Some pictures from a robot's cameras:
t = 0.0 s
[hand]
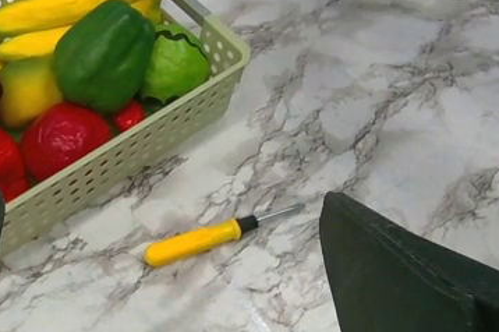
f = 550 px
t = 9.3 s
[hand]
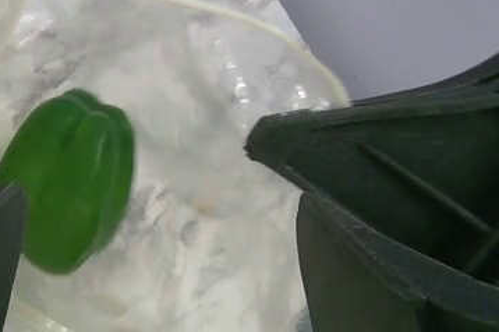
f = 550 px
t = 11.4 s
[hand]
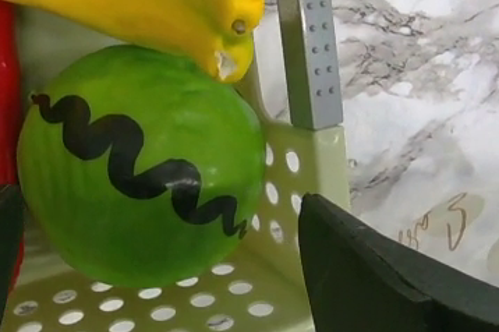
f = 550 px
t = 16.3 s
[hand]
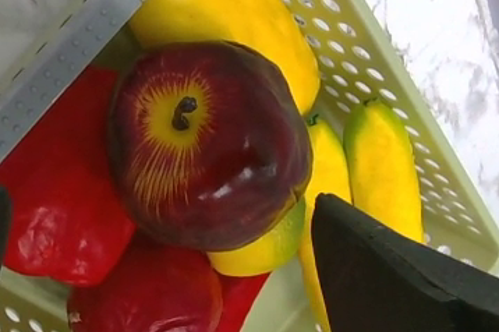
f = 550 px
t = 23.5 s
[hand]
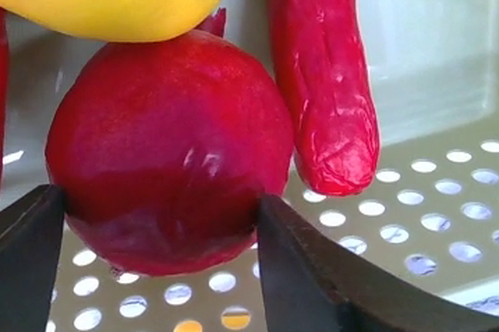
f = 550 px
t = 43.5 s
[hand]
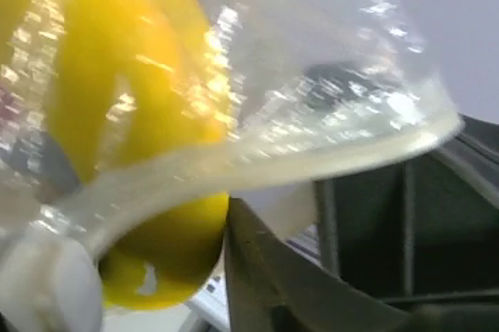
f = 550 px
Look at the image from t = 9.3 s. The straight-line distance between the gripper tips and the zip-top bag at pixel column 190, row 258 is 12.9 in.
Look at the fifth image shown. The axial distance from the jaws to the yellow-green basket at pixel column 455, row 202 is 0.9 in.
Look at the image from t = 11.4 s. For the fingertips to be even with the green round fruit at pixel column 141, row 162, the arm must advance 0.3 in.
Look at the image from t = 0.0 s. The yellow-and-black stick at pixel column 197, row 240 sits 12.1 in from the gripper's fingertips.
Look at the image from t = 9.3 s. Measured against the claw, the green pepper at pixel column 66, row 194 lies left.
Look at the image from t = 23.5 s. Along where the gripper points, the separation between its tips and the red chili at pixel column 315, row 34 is 2.1 in.
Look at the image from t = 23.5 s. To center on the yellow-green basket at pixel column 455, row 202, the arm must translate right.
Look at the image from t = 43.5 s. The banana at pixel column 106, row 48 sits 3.9 in from the camera.
